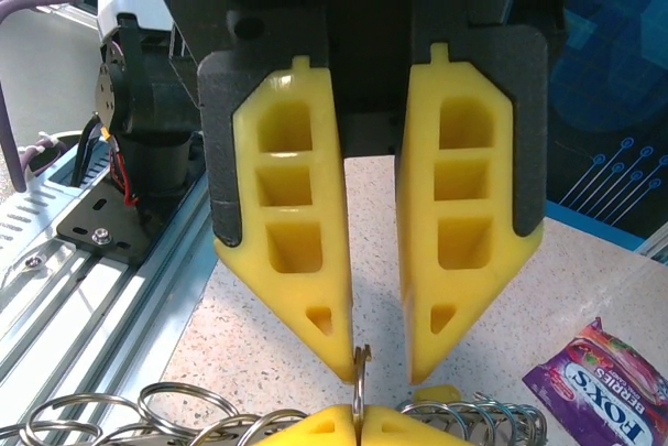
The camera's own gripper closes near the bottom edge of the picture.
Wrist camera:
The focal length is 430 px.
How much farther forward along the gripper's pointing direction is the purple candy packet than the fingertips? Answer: 242 mm.
